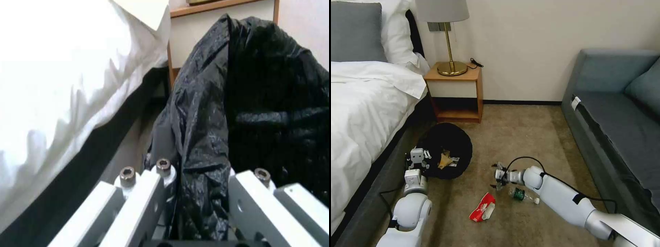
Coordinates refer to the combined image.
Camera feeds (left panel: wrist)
Q1. Tell me the distance between the camera and the black bag at column 255, row 107.
A1. 197 mm.

Q2. How far away does the surface at column 204, row 229 sit from the point where this was shot?
A2. 91 mm.

Q3. Depth to the surface at column 136, row 156, please.
A3. 802 mm.

Q4. how far apart the surface at column 66, row 85 and the surface at column 325, row 168
A4. 353 mm.

Q5. Which is farther from the spot the photo was taken from, the surface at column 9, row 127 or the surface at column 5, row 240?
A5. The surface at column 5, row 240.

